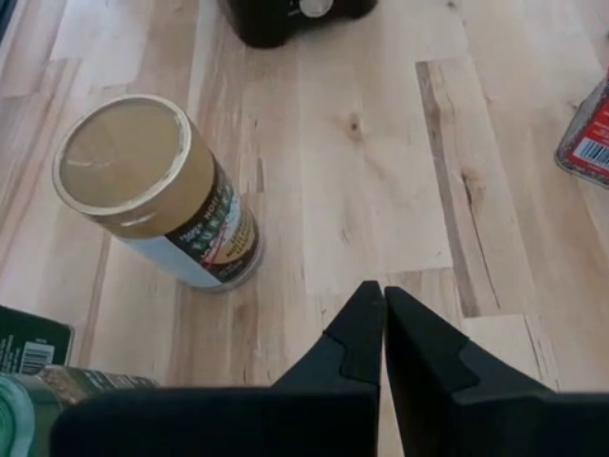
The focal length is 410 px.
In this image, the depth of the spot at pixel x=444, y=159 is roughly 26.8 cm.
In this image, the depth of the tan-lidded jar @ x=154, y=191 is roughly 16.0 cm.
In this image, the depth of the table @ x=368, y=165 is roughly 27.6 cm.
In this image, the depth of the spot at pixel x=213, y=236 is roughly 20.2 cm.
In this image, the depth of the spot at pixel x=140, y=43 is roughly 36.9 cm.
